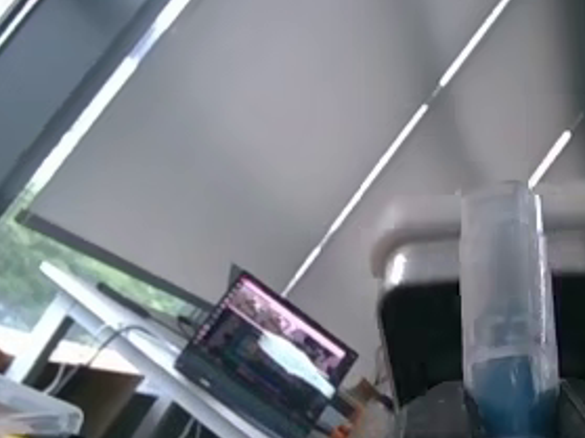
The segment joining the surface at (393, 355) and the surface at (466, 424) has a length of 6 cm.
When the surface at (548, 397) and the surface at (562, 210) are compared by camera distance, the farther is the surface at (562, 210).
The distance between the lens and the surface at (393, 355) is 13 cm.
